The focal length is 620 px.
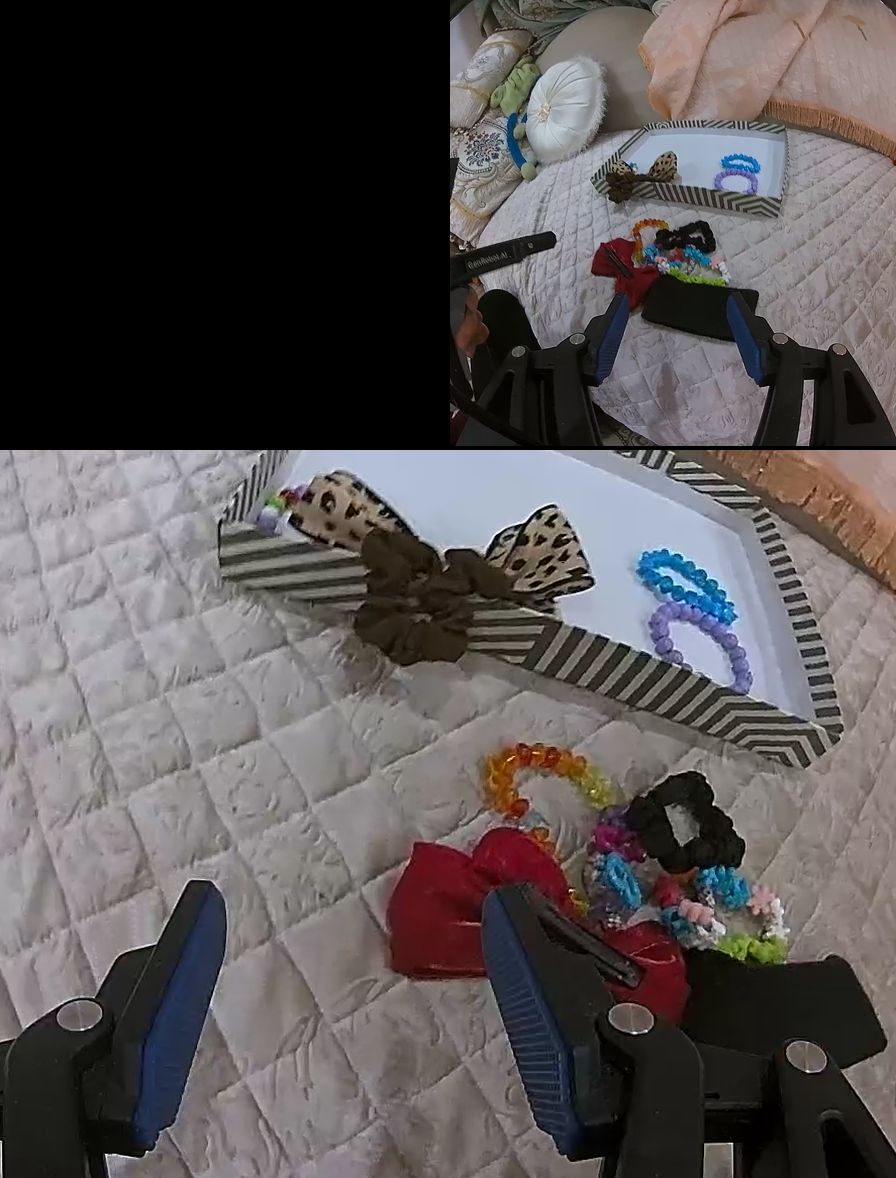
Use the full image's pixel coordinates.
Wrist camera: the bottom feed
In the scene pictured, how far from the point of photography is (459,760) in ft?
0.82

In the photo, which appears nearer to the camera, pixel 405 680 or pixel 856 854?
pixel 405 680

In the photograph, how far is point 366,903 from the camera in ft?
0.70

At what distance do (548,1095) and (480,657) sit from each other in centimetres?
22.8

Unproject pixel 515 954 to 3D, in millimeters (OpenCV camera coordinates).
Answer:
(12, 24, 103)

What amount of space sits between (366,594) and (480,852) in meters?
0.12

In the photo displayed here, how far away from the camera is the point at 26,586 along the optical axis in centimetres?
22.8

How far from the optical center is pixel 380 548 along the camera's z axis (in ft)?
0.72

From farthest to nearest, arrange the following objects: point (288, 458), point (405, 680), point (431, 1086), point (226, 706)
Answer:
point (288, 458) → point (405, 680) → point (226, 706) → point (431, 1086)

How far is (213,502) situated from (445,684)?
16.4 centimetres

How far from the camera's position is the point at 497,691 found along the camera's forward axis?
10.83 inches

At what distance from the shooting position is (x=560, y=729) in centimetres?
27.6

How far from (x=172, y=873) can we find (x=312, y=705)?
3.51 inches

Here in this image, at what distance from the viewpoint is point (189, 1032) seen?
0.289ft

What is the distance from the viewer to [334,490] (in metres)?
0.25

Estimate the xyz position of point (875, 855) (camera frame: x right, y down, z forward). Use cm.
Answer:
(25.9, 3.1, 30.9)

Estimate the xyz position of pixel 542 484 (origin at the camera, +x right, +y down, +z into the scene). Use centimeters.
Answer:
(6.8, -21.1, 36.4)

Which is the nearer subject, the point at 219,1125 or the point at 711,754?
the point at 219,1125

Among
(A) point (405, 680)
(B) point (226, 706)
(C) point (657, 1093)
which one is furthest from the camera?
(A) point (405, 680)

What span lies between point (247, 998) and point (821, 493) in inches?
23.18

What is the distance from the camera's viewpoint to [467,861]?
0.21 metres

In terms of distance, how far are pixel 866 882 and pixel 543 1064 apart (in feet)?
1.02
